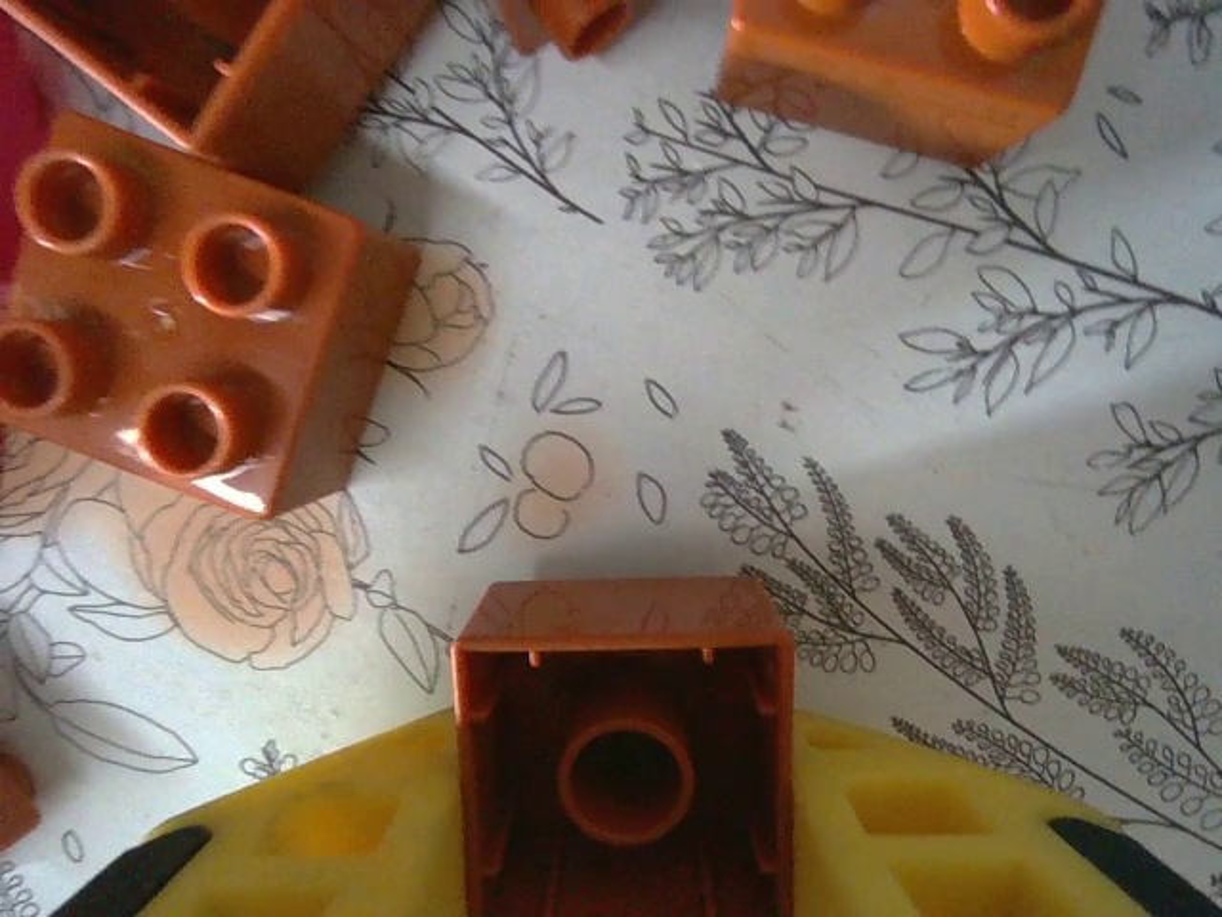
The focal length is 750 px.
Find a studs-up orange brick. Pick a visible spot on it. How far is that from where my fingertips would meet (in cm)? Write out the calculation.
Where the fingertips would meet: pixel (626, 742), depth ≈ 9.3 cm
Studs-up orange brick: pixel (197, 333), depth ≈ 7.1 cm
Forward = object depth - fingertip depth = 7.1 - 9.3 = -2.2 cm
Right of the fingertips ≈ -4.2 cm
Down from the fingertips ≈ -4.8 cm
Straight-line distance = √(forward² + right² + down²) = √((-2.2)² + (-4.2)² + (-4.8)²) = 6.7 cm
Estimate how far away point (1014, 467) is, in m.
0.088
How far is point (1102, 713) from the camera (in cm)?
9.1
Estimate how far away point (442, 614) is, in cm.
9.4
